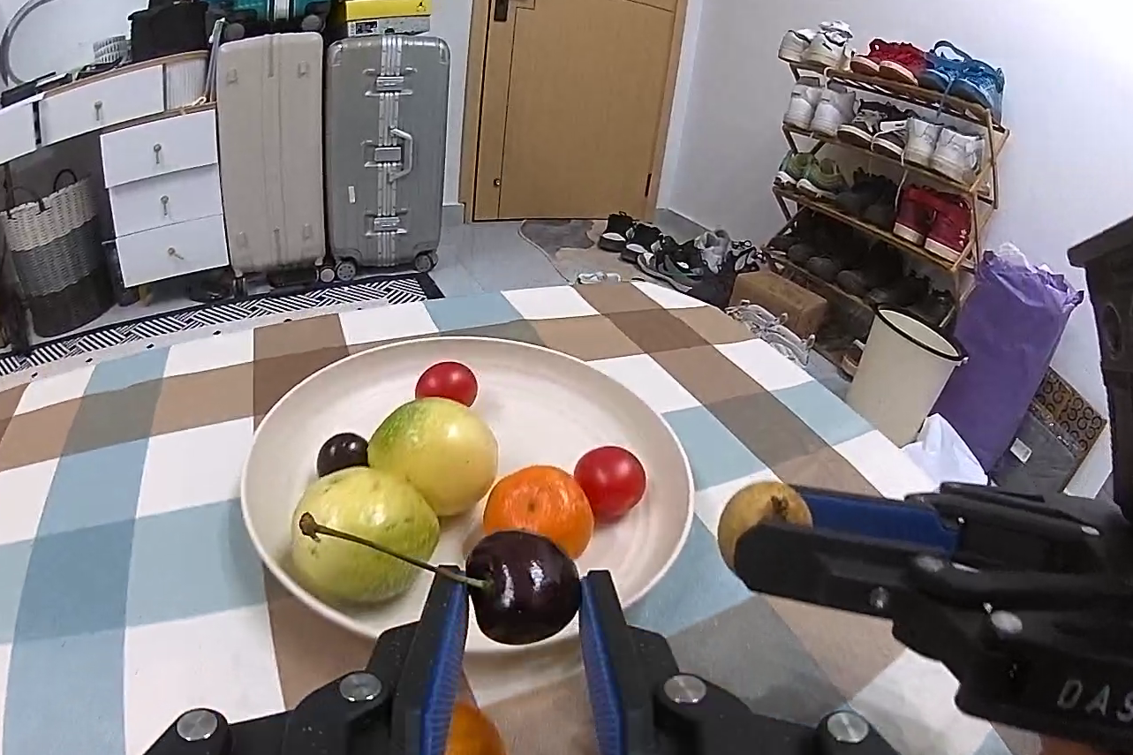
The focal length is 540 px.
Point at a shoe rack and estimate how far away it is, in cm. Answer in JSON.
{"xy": [908, 94], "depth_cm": 93.2}
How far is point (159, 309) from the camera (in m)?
1.32
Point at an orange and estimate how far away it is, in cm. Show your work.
Pixel: (540, 501)
Edge pixels: (491, 491), (594, 522)
Apparent size = √((594 - 491)² + (522 - 491)²) = 108 px
True size ≈ 4.0 cm
Distance from the camera = focal length × true size / apparent size = 540 × 4.0 / 108 = 20.0 cm
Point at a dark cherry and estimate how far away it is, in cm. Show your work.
Pixel: (530, 597)
Edge pixels: (513, 531), (536, 641)
Apparent size = √((536 - 513)² + (641 - 531)²) = 112 px
True size ≈ 2.5 cm
Distance from the camera = focal length × true size / apparent size = 540 × 2.5 / 112 = 12.1 cm
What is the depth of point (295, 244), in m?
1.41
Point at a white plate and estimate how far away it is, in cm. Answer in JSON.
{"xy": [549, 405], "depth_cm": 29.8}
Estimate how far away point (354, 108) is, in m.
1.21
